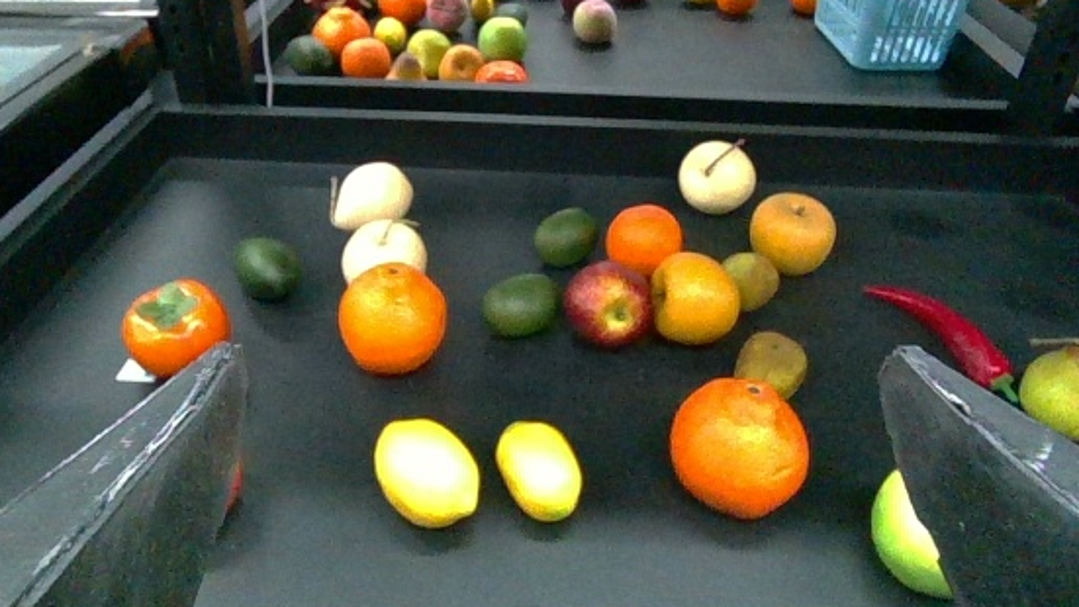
Q1. Tell me which of the blue basket and the slimmer lemon located at (537, 468) is more distant from the lens.
A1. the blue basket

Q2. Would you mind estimating how wide the slimmer lemon located at (537, 468) is? No need to be exact.
A2. around 6 cm

Q3. How far off is the plumper lemon located at (429, 472) from whoever took this picture? No need to be exact.
A3. around 57 cm

Q4. how wide would u say the larger orange is
No need to be exact.
A4. around 10 cm

Q5. I'd like the distance from the camera to the larger orange. No need to be exact.
A5. around 55 cm

